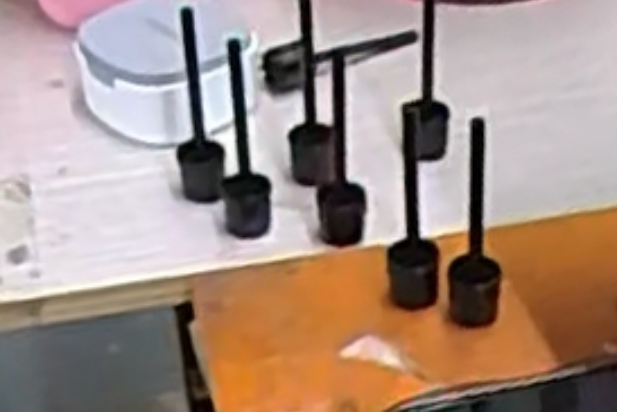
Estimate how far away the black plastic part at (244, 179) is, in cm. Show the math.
Opposite edges: (238, 37), (237, 239)
Physical size ~ 5.9 cm
Apparent size = sqrt((238 - 237)**2 + (239 - 37)**2) = 202 px
Focal length ~ 1480 px
Distance from the camera = focal length * physical size / apparent size = 1480 * 5.9 / 202 = 43.2 cm
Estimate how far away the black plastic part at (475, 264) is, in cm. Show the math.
Opposite edges: (475, 117), (474, 329)
Physical size ~ 5.7 cm
Apparent size = sqrt((475 - 474)**2 + (329 - 117)**2) = 212 px
Distance from the camera = focal length * physical size / apparent size = 1480 * 5.7 / 212 = 39.8 cm
